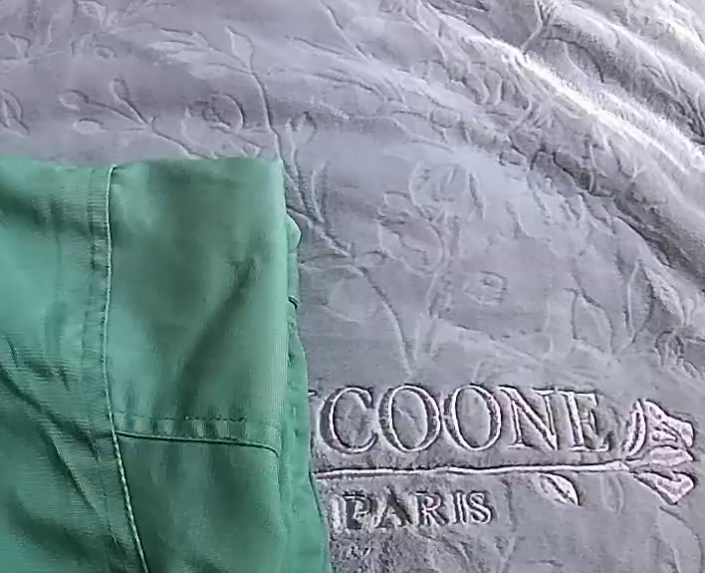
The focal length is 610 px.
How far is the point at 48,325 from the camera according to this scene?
0.199 m

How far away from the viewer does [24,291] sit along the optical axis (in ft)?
0.680

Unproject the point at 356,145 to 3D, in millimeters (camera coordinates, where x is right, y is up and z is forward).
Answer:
(4, 67, 287)

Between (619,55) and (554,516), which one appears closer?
(554,516)

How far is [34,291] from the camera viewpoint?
210 mm

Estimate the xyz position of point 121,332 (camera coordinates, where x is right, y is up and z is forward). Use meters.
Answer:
(-0.082, -0.015, 0.208)

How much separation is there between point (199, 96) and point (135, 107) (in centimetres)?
3.2

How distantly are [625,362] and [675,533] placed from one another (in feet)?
0.262

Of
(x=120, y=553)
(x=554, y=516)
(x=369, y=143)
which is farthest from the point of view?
(x=369, y=143)

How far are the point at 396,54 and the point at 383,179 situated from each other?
0.082 meters

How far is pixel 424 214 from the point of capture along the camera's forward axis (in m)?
0.278

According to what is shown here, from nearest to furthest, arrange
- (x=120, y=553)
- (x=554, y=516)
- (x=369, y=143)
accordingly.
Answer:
(x=120, y=553) → (x=554, y=516) → (x=369, y=143)

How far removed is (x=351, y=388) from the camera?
0.805ft

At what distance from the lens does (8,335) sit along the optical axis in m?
0.191

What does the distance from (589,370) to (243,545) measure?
0.171 meters

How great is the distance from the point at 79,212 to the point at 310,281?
100 millimetres

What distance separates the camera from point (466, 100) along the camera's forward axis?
0.305 meters

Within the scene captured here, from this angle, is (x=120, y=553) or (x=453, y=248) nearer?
(x=120, y=553)

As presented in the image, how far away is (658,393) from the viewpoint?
0.852ft

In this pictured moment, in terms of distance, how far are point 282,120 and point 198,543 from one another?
0.198 metres

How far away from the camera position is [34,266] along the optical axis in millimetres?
219

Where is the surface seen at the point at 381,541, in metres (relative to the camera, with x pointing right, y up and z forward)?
(0.013, -0.093, 0.214)

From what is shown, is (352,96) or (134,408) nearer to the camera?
(134,408)
